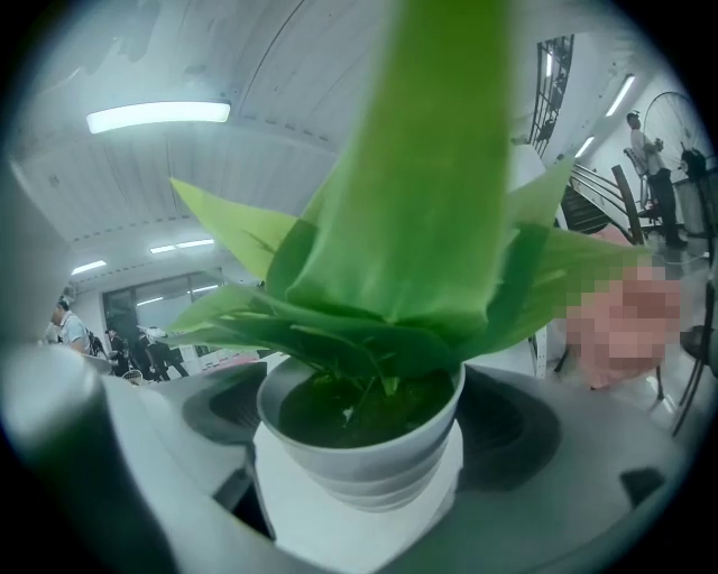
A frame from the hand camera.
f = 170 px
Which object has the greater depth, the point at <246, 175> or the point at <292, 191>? the point at <292, 191>
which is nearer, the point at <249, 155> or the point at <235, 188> the point at <249, 155>
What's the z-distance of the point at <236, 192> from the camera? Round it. roughly 2.1 m
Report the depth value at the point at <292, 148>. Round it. roughly 1.7 m
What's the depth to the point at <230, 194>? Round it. roughly 2.1 m
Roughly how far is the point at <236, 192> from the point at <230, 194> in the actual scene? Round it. roughly 0.1 m
